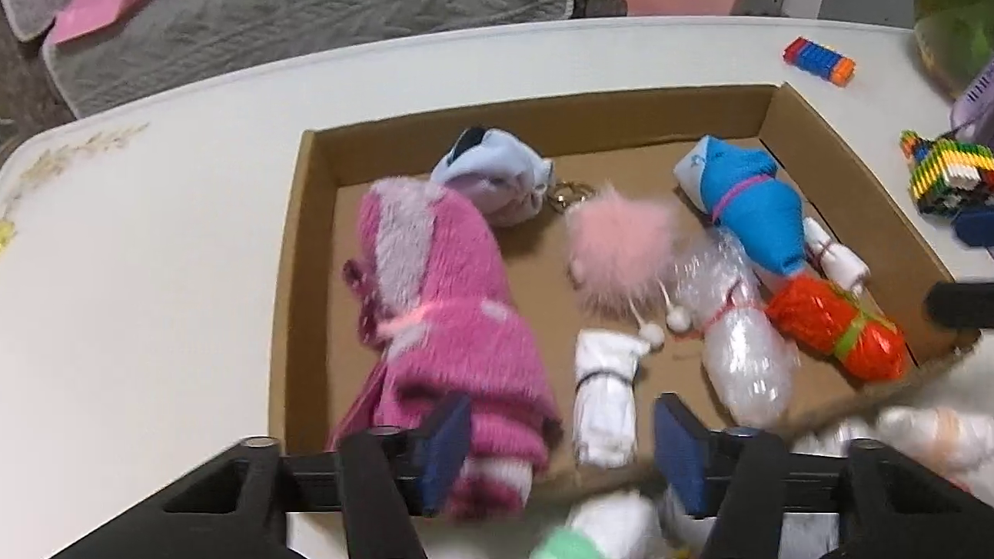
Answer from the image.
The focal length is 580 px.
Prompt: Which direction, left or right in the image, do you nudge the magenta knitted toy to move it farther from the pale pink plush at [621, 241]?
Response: left

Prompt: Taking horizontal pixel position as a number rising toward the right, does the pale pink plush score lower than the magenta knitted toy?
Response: no

